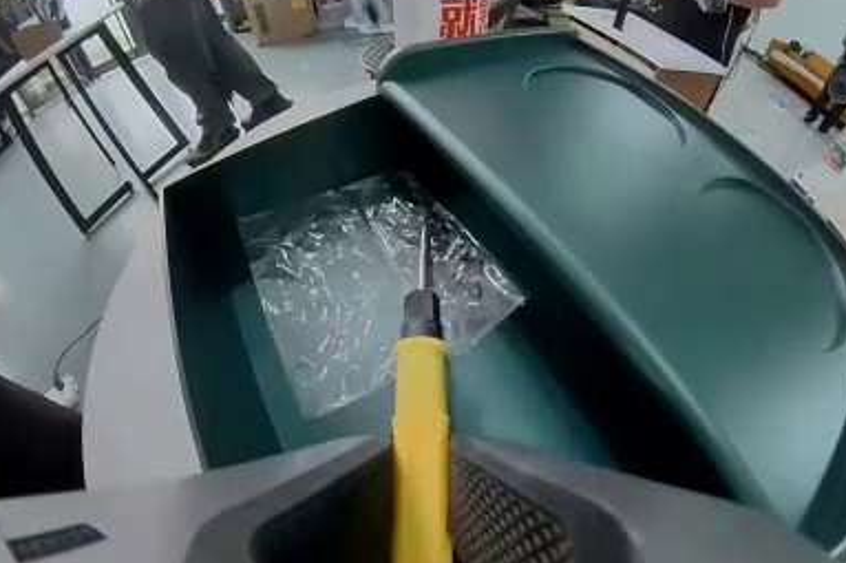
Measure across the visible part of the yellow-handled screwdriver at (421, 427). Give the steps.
Actual span ≈ 1.7 cm
Opposite edges: (394, 427), (449, 427)
Apparent span = 449 - 394 = 55 px
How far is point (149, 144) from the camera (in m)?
1.502
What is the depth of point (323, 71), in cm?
194.1
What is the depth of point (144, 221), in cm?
117.0
